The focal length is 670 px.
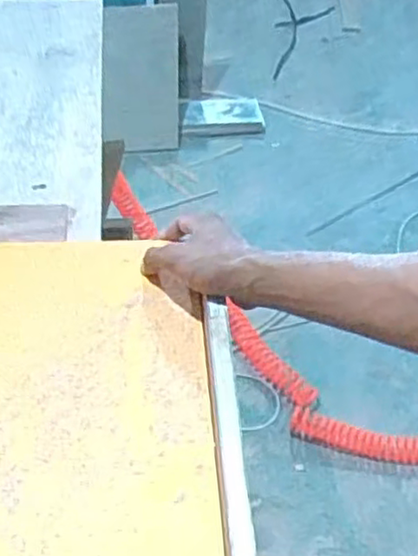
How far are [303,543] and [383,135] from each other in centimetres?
132.7

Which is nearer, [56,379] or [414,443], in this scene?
[56,379]

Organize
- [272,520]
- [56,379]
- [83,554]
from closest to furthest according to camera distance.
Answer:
[83,554]
[56,379]
[272,520]

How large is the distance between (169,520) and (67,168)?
0.46m

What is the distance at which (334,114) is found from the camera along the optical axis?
2.21 metres

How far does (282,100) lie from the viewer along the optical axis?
7.345 feet

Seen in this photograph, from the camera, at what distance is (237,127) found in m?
2.15

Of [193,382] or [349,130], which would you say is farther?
[349,130]

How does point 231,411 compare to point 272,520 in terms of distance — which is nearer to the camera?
point 231,411

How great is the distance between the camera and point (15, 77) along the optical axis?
0.92 meters

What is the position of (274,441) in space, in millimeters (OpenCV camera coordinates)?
(143, 358, 1448)

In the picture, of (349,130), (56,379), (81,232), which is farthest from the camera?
(349,130)

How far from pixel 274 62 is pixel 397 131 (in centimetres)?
49.0

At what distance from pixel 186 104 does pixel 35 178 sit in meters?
1.43

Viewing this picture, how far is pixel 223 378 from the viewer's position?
0.54 meters

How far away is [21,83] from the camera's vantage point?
2.983 feet

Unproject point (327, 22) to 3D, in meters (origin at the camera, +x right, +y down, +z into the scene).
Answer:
(0.412, -0.896, 2.539)

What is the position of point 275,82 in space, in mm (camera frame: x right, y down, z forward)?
(210, -629, 2291)

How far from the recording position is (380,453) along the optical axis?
1.44 meters

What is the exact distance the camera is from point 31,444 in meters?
0.51

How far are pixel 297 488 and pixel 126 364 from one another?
916 mm

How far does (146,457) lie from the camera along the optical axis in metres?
0.52

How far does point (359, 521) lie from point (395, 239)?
808 mm
